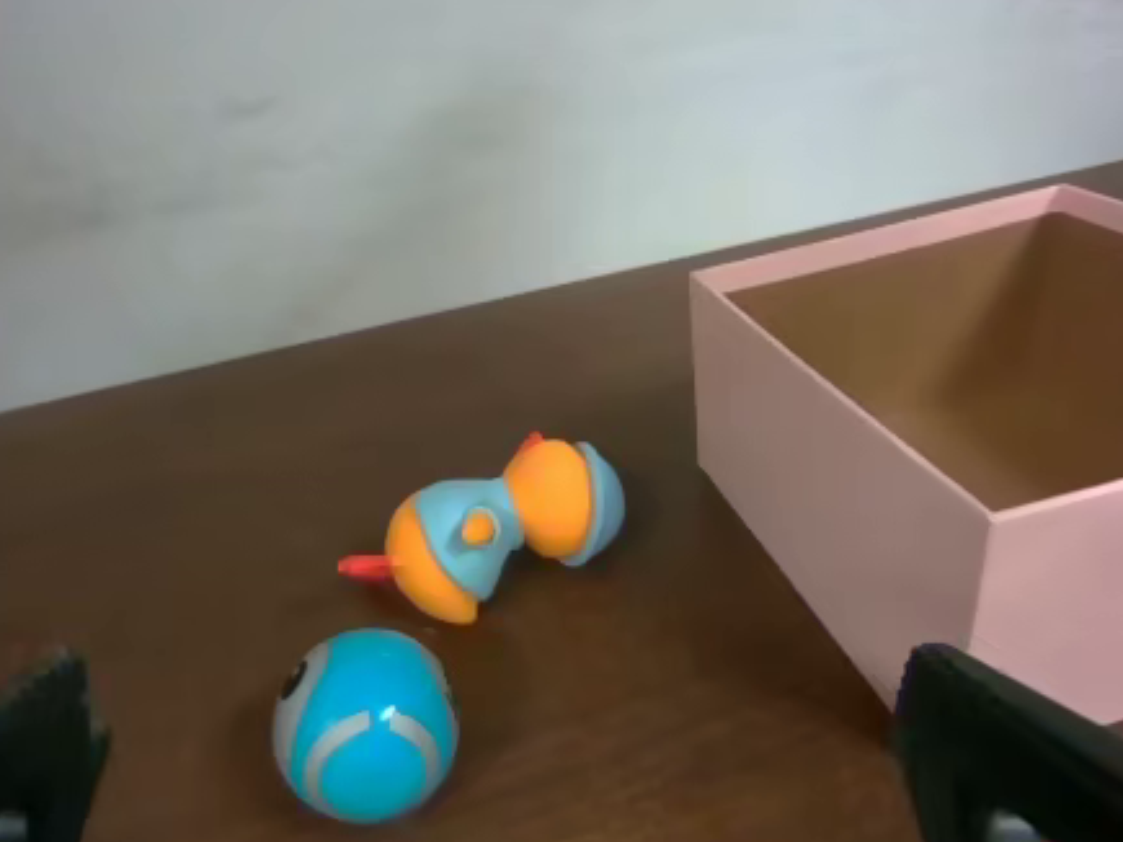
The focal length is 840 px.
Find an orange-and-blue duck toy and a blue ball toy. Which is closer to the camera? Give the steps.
Orange-and-blue duck toy: at (546, 510), depth ≈ 34.6 cm
Blue ball toy: at (362, 714), depth ≈ 24.9 cm
Depths: 24.9 < 34.6
Closer to the camera: blue ball toy
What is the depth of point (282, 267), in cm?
59.5
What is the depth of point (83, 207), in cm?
55.2
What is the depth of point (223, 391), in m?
0.58
